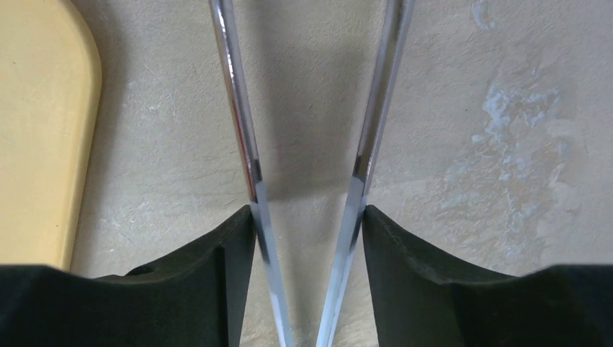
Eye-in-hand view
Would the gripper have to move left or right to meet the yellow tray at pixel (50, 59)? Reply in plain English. The answer is left.
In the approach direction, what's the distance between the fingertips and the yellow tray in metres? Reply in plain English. That'd be 0.028 m.
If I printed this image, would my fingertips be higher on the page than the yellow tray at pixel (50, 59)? No.
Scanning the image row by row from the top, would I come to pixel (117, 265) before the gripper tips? No.
